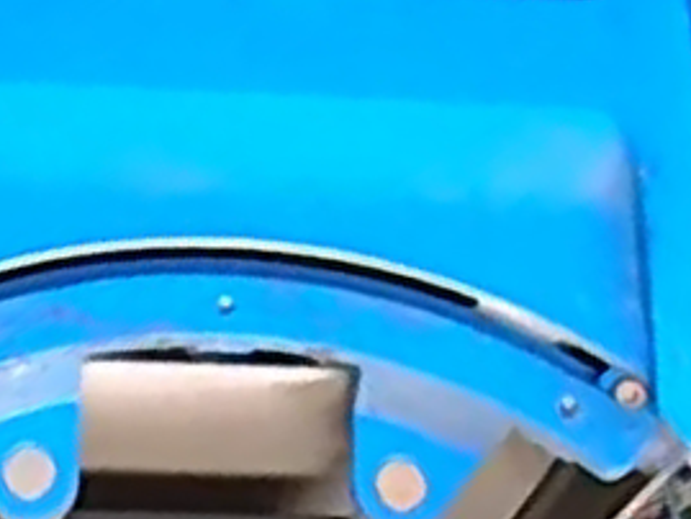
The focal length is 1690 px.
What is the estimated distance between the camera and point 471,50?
0.40 m

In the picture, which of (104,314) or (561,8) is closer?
(104,314)

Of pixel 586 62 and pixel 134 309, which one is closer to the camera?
pixel 134 309

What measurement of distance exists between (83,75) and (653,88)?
132mm

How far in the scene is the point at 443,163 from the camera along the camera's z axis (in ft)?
1.27

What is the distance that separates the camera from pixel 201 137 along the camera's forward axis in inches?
15.03

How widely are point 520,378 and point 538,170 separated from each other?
1.99 inches

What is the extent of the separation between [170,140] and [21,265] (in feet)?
0.15

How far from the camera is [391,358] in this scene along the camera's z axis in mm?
370

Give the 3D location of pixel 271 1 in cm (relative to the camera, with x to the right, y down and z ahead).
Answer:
(-1.7, -6.1, 39.7)

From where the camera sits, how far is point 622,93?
398 millimetres

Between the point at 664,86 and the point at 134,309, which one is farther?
the point at 664,86

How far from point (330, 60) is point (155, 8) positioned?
4.3 centimetres

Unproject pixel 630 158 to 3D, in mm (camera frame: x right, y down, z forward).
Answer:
(64, -23, 390)

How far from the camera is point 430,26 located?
398 mm

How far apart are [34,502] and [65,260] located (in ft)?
0.17

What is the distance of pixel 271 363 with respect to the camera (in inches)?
15.01

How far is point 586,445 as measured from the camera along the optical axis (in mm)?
367

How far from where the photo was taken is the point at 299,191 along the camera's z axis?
0.38 metres

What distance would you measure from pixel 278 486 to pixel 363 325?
110 mm

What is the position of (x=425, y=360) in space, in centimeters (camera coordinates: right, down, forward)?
(1.7, 2.2, 37.0)
